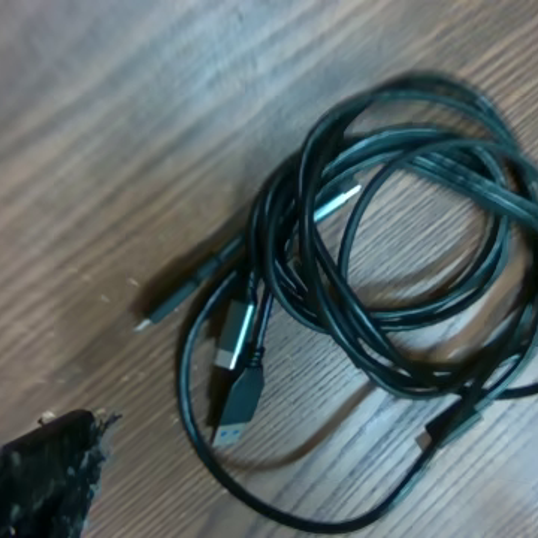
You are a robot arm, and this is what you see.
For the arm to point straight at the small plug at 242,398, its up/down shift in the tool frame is 0.060 metres down.
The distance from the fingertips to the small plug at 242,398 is 0.108 metres.
